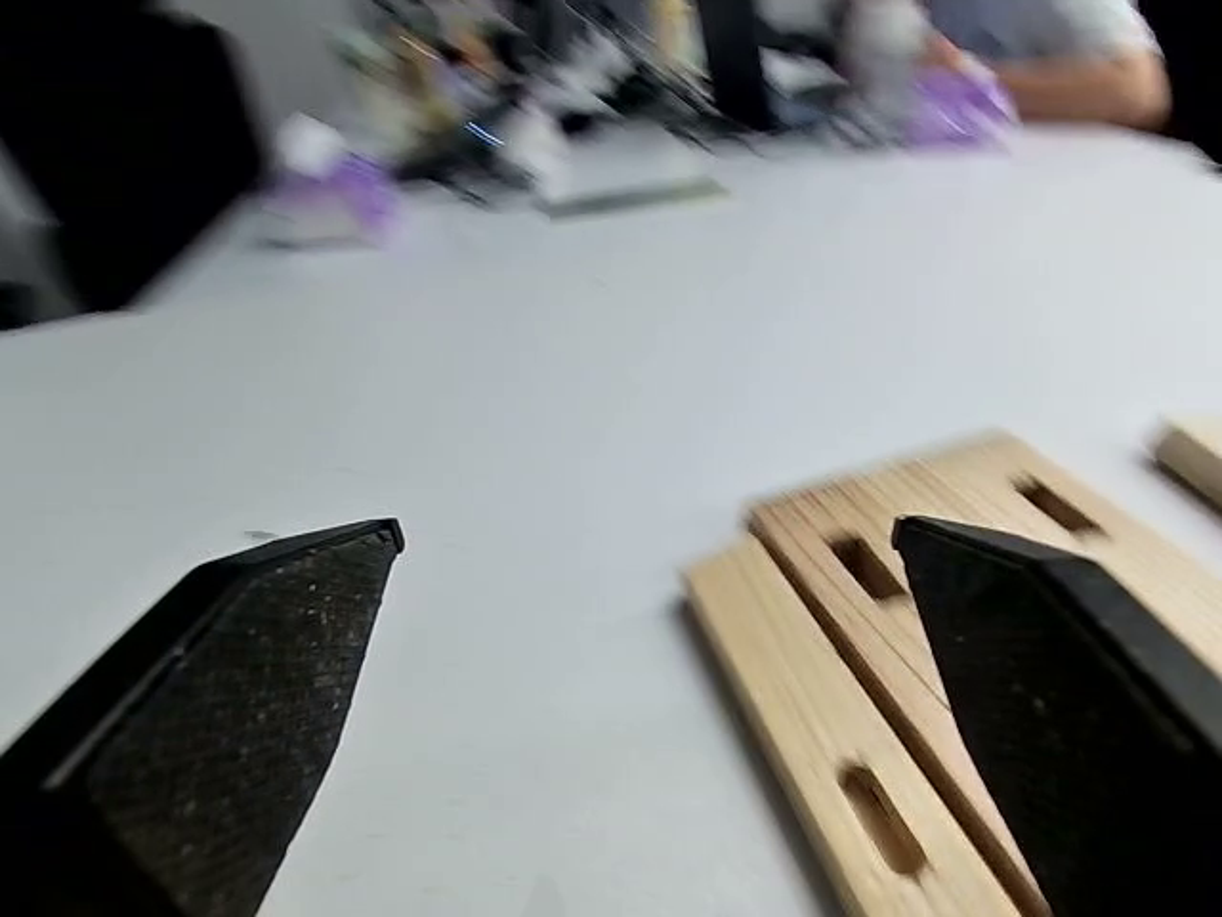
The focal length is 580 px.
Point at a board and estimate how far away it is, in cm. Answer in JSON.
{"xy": [850, 816], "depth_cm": 16.3}
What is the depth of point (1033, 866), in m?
0.066
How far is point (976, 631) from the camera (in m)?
0.077
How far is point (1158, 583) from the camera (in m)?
0.213
